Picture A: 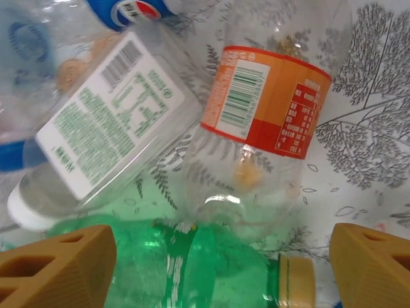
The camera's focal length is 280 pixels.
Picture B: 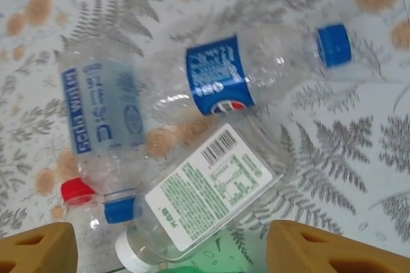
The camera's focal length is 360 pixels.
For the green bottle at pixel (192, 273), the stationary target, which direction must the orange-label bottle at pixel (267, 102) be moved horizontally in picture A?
Left.
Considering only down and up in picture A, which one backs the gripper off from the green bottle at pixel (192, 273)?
Up.
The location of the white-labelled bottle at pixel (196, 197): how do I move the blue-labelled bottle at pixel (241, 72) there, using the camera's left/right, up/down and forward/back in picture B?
Left: 1.2 in; down: 3.7 in; forward: 0.8 in.
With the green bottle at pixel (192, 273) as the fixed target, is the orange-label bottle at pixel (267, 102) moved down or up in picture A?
Down.
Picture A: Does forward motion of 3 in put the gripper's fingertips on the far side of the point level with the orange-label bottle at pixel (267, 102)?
Yes.
